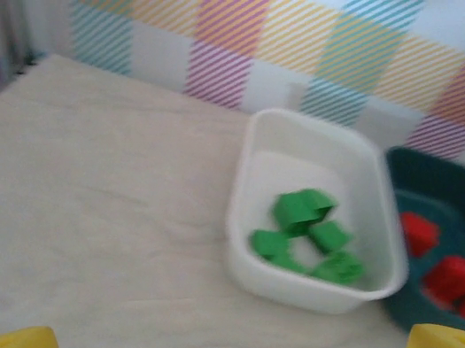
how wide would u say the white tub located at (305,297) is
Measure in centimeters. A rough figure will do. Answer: 17 cm
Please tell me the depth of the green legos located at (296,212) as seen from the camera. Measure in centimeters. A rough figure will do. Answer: 37 cm
